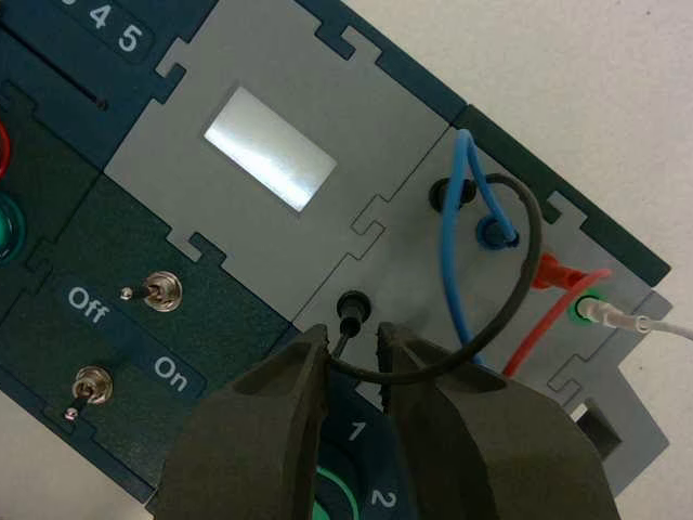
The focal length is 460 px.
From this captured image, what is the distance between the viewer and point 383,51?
173 mm

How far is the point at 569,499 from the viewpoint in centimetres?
7.0

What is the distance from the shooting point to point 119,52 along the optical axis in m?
0.177

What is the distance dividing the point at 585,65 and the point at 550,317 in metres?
0.152

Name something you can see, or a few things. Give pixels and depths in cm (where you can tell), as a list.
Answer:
- grey socket panel [407,271]: 18.2 cm
- black wire [519,293]

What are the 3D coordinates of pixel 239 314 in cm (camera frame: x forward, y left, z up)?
(18.8, 4.4, -2.2)

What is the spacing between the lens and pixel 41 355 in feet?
0.637

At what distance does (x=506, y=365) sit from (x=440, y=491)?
9.5cm

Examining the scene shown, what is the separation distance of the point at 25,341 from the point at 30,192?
0.065 meters

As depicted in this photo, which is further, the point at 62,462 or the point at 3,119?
the point at 62,462

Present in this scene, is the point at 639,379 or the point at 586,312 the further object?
the point at 639,379

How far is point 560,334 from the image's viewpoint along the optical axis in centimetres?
18.2

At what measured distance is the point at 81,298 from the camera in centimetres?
19.0

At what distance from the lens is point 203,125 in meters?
0.180

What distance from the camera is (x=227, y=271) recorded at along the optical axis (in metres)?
0.186

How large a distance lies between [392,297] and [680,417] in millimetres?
206

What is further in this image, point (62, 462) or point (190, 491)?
point (62, 462)

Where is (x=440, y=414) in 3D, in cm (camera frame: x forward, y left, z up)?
(8.8, -1.8, -2.9)
